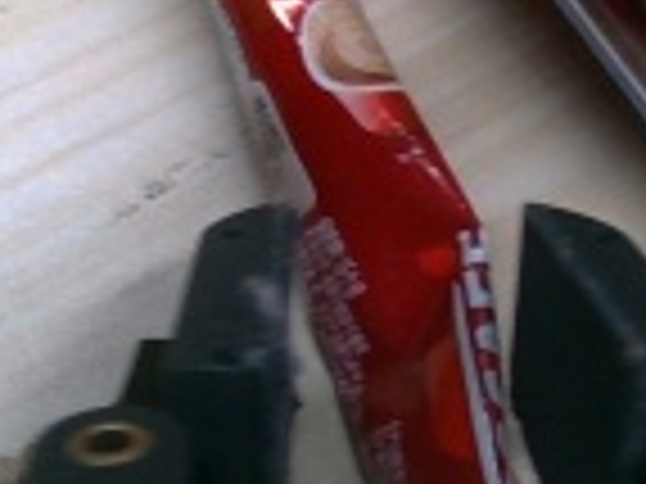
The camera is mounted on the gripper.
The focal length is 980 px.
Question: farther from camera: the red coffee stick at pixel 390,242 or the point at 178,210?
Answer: the point at 178,210

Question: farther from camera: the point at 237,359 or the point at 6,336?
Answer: the point at 6,336

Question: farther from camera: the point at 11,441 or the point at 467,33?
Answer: the point at 467,33

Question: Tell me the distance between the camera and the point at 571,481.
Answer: 81 mm

